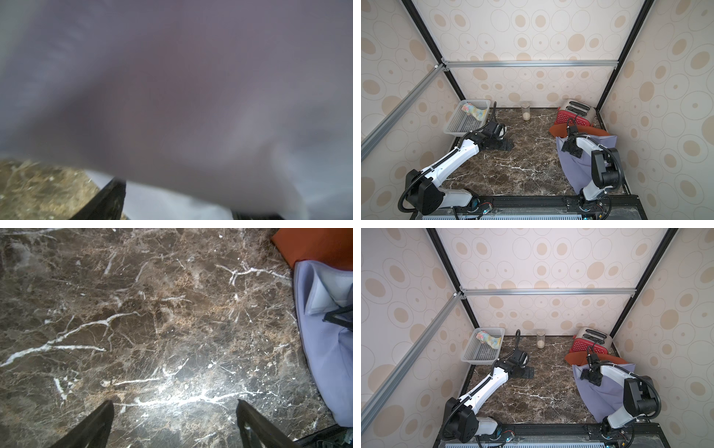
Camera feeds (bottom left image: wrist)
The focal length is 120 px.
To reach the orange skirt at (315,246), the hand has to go right.
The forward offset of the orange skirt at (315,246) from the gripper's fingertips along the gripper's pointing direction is 9.5 inches.
